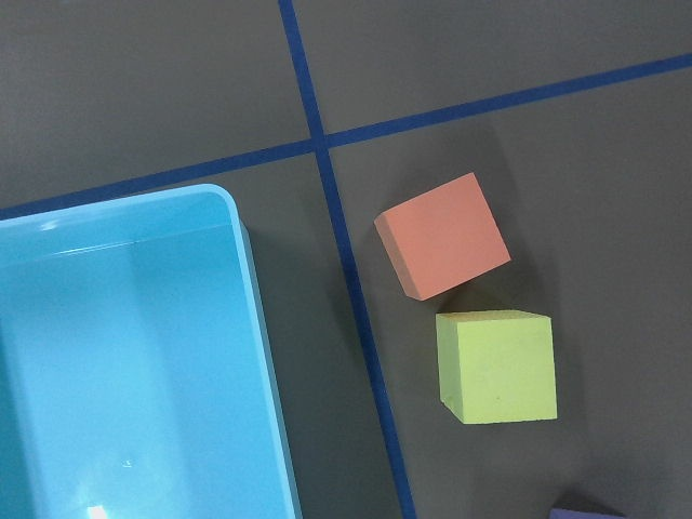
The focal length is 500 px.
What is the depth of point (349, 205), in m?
0.369
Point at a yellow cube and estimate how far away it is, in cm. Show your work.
Location: (496, 366)
Edges: (438, 370), (554, 363)
Size in pixels = √((554 - 438)² + (370 - 363)²) = 116 px
True size ≈ 7.9 cm
Depth = focal length · true size / size in pixels = 500 · 7.9 / 116 = 34.1 cm
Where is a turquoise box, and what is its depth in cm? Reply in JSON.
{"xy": [131, 356], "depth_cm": 35.6}
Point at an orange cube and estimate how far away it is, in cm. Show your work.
Location: (443, 235)
Edges: (421, 193), (462, 283)
Size in pixels = √((462 - 421)² + (283 - 193)²) = 99 px
True size ≈ 6.2 cm
Depth = focal length · true size / size in pixels = 500 · 6.2 / 99 = 31.3 cm
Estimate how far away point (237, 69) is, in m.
0.365
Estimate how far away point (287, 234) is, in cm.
36.6
